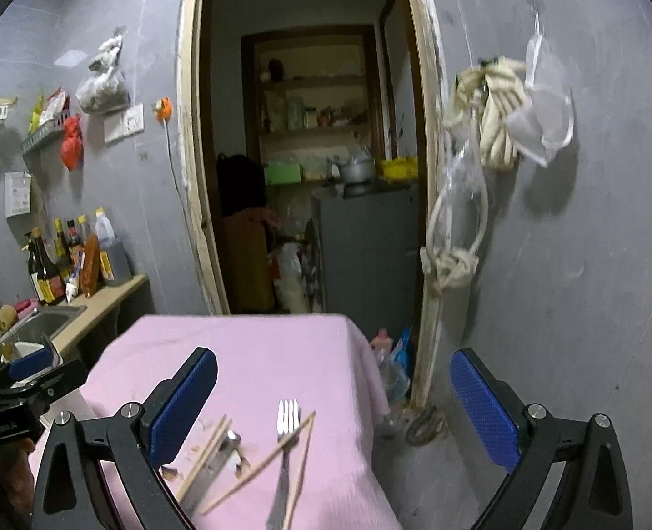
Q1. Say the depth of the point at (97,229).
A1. 660 mm

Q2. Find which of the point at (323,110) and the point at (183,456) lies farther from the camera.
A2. the point at (323,110)

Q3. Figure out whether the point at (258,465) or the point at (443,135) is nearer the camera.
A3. the point at (258,465)

